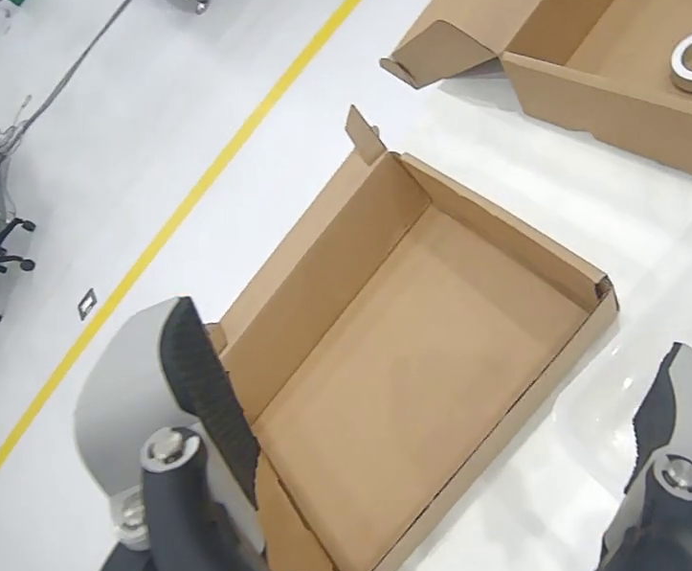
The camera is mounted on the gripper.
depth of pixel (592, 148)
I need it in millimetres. 357 mm
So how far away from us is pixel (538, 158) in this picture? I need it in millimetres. 387 mm
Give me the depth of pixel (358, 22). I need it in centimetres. 189.2 cm
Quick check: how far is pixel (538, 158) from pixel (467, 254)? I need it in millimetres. 105 mm
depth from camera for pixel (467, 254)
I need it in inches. 15.4 in
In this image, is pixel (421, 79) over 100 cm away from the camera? No
